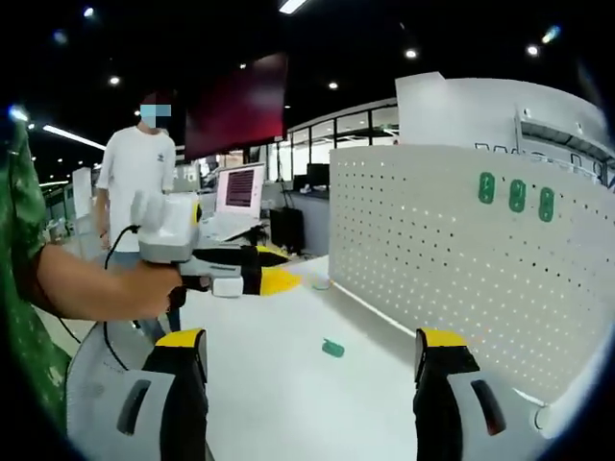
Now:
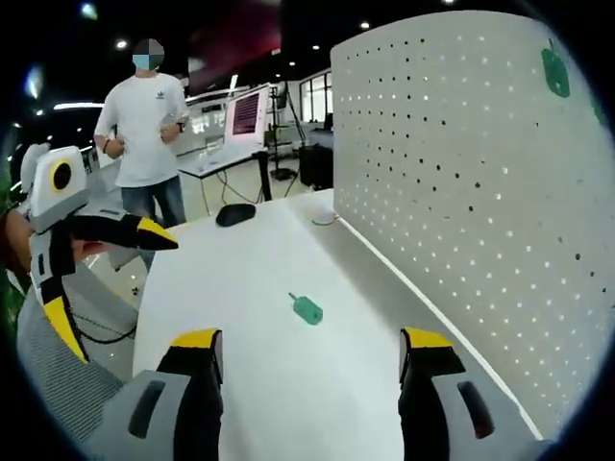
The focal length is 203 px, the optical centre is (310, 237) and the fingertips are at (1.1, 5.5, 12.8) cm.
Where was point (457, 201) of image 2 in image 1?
[428, 271]
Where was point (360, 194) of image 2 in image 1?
[353, 267]
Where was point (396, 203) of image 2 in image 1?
[383, 273]
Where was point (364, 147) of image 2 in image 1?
[357, 234]
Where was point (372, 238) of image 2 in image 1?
[365, 297]
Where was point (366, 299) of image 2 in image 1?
[376, 342]
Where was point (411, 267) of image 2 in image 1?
[404, 317]
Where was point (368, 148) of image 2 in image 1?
[360, 235]
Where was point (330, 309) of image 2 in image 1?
[349, 347]
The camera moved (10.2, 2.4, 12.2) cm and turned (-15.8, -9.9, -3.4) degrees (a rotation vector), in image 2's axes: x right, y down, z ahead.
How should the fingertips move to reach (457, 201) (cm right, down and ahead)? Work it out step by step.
In image 1: (428, 271)
Lens distortion: too large to triangulate
Estimated depth ≈ 16.9 cm
Right of the camera ≈ 15.3 cm
Down from the camera ≈ -3.8 cm
From the fingertips = (right, down, depth) - fingertips = (15.3, -3.8, 16.9) - (1.1, 5.5, 12.8) = (14.2, -9.3, 4.1) cm
Would closing now pinch that exact spot? no
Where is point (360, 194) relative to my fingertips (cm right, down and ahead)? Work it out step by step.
In image 1: (353, 267)
Lens distortion: small
Corrected for the turn = (353, 267) rotated by (15.8, 9.9, 3.4) degrees = (391, 214)
Parallax in x = 391 - 360 = 31 px
Pixels from centre = 391 - 310 = 81 px
Depth = (focal length × move right - pixels from centre × move ahead) / parallax = (203 × 10.2 - 81 × 12.2) / 31 = (2070.6 - 988.2) / 31 = 1082.4 / 31 = 34.9 cm
Right of the camera ≈ 8.9 cm
Down from the camera ≈ -7.7 cm
From the fingertips = (right, down, depth) - fingertips = (8.9, -7.7, 34.9) - (1.1, 5.5, 12.8) = (7.8, -13.2, 22.1) cm
Would closing now pinch that exact spot? no
